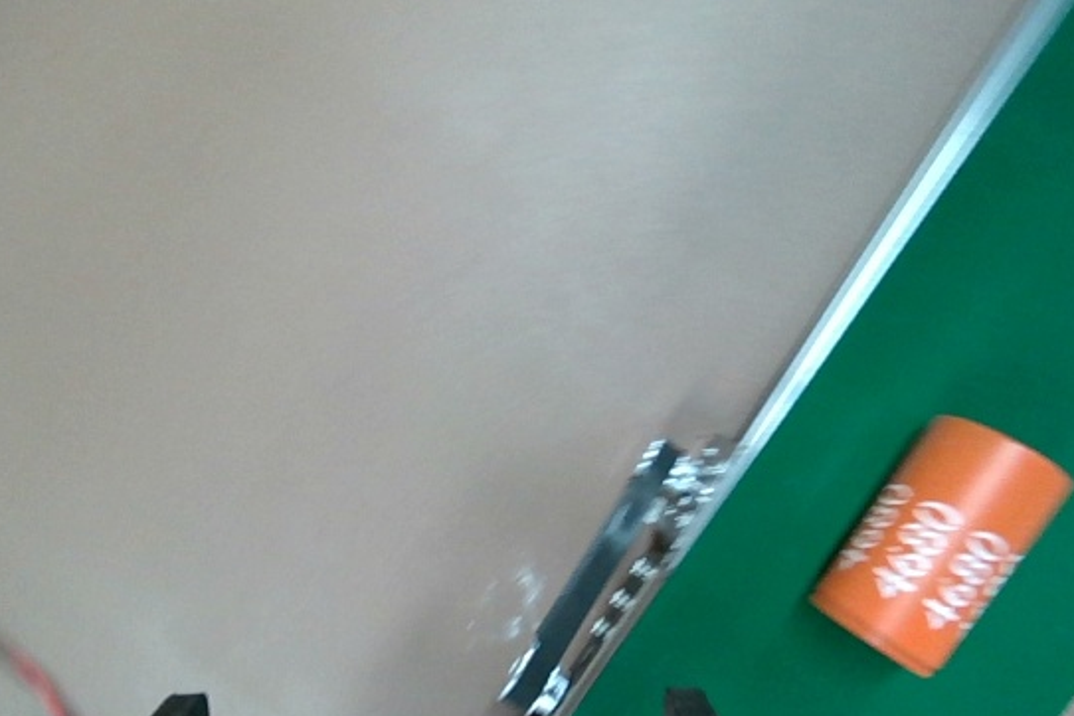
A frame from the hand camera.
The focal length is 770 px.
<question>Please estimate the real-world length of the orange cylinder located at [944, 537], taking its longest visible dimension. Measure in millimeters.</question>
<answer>85 millimeters.</answer>
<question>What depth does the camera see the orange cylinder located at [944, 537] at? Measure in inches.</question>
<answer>The camera is 10.3 inches from the orange cylinder located at [944, 537].</answer>
